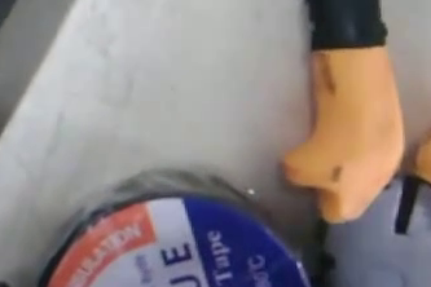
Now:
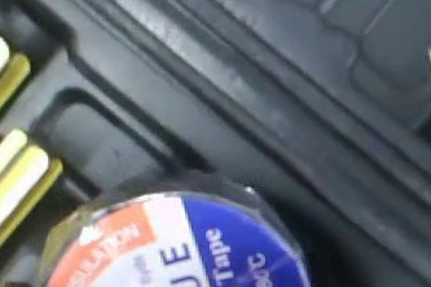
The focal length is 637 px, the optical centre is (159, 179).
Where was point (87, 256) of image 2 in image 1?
moved
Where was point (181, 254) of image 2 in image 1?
moved
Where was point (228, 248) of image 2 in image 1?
moved
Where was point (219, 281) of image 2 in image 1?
moved
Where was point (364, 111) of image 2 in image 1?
out of view
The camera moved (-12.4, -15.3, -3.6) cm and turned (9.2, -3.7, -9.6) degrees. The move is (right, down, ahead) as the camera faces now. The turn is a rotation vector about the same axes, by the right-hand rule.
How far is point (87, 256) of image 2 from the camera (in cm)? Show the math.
Match in image 1: it moved, so can't triangulate
Depth ≈ 11.1 cm
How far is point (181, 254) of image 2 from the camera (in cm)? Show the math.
Match in image 1: it moved, so can't triangulate
Depth ≈ 11.2 cm
